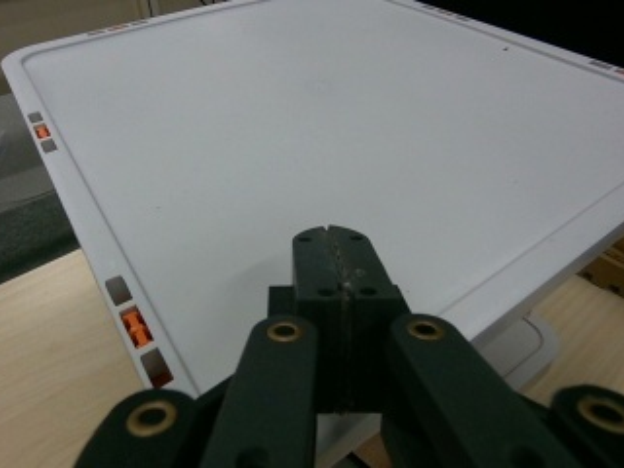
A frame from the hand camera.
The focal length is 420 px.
Operator: Which sits in front relative to the camera, the surface at (x=480, y=307) or the white lid at pixel (x=350, y=147)?
Robot: the surface at (x=480, y=307)
Operator: How far are the surface at (x=137, y=215) and the white lid at pixel (x=350, y=147) from each other? I need it in millimetres.
Robot: 82 millimetres
Operator: Give the 3D distance separating the surface at (x=480, y=307) and the surface at (x=307, y=213). I need it in millimetres.
Robot: 55 millimetres
Operator: which one is more distant the surface at (x=14, y=149) or the surface at (x=137, y=215)
Robot: the surface at (x=14, y=149)
Operator: How far apart, point to point, are the surface at (x=623, y=344) and the surface at (x=197, y=268)? I need it in millimetres.
Robot: 313 millimetres
Operator: The surface at (x=623, y=344) and the surface at (x=593, y=201): which one is nearer to the camera?
Robot: the surface at (x=593, y=201)
Operator: How far away from the viewer does the surface at (x=307, y=213) sit? I need it in millimetres.
Robot: 126 millimetres
Operator: Camera distance of the surface at (x=197, y=268)? I need it in millimetres.
Robot: 120 millimetres
